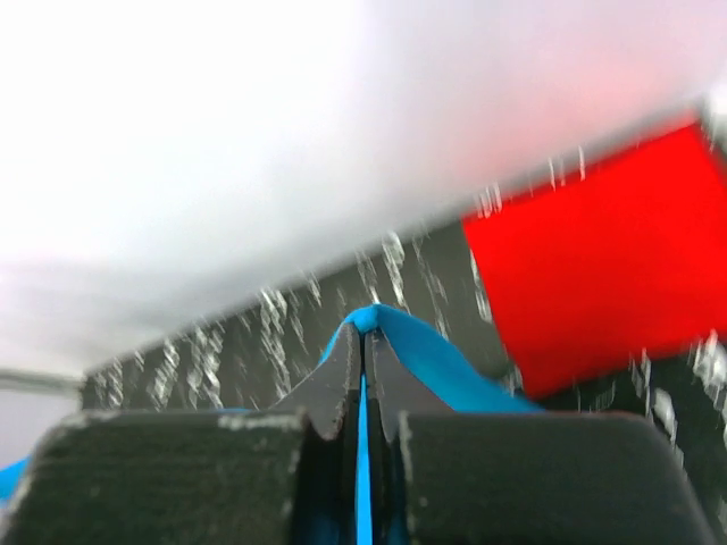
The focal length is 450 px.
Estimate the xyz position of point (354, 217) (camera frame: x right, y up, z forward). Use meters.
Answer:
(-0.016, 0.074, 0.551)

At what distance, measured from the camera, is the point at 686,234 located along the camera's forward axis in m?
0.417

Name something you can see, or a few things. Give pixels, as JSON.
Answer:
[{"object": "blue fabric", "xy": [437, 358]}]

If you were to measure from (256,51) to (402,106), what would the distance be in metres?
0.138

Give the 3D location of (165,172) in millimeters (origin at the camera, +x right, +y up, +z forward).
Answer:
(-202, 105, 440)

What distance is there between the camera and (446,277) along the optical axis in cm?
55.7

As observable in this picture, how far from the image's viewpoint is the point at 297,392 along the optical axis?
0.091 metres

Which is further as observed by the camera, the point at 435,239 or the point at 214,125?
the point at 435,239

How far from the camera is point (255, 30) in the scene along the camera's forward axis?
32.8 centimetres

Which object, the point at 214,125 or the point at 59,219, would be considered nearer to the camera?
the point at 214,125

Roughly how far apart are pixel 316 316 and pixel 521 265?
0.299 metres

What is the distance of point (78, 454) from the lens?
32 millimetres

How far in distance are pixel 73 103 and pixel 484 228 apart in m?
0.424

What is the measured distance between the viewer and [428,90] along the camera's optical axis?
39.8 cm

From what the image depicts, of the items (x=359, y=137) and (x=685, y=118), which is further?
(x=685, y=118)

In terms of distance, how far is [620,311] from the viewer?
0.421 m

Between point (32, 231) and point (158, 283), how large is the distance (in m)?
0.168

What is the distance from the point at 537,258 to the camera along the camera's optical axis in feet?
1.578
